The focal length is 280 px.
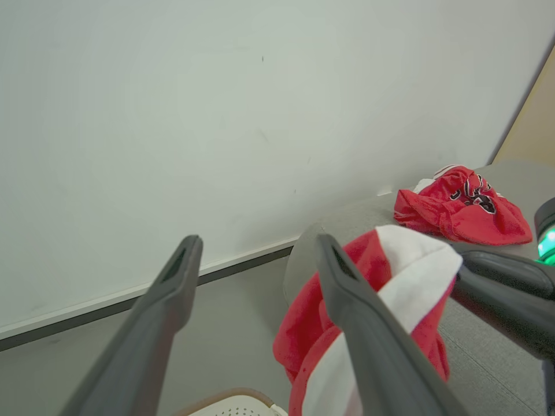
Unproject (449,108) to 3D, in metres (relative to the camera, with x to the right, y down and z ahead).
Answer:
(0.636, -0.369, 1.107)

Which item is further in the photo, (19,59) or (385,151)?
(385,151)

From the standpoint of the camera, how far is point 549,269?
0.440 feet

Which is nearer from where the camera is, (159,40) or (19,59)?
(19,59)

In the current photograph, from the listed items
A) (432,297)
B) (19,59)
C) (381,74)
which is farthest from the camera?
(381,74)

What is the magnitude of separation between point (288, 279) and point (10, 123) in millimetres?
611

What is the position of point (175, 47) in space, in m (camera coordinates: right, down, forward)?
(-0.183, -0.289, 0.499)

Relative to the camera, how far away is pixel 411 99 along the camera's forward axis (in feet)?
3.127

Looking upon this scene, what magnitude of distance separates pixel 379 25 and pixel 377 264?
2.624 feet

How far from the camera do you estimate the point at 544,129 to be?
4.118 feet

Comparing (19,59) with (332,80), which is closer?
(19,59)

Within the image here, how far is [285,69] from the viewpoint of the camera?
64.8 centimetres

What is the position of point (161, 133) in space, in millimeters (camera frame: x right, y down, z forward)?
(-234, -150, 556)

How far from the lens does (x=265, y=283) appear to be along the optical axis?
882mm

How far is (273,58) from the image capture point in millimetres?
619

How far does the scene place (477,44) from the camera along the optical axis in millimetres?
1005

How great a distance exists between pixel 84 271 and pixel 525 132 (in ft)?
6.055

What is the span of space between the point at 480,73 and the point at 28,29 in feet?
4.448

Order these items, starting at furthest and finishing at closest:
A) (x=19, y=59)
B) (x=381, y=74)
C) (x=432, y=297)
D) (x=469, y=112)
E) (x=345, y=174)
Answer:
(x=469, y=112) → (x=345, y=174) → (x=381, y=74) → (x=19, y=59) → (x=432, y=297)

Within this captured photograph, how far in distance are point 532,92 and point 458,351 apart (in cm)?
152.8

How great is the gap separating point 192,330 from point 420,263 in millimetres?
702

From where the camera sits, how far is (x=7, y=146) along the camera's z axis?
16.45 inches

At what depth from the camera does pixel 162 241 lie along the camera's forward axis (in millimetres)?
679
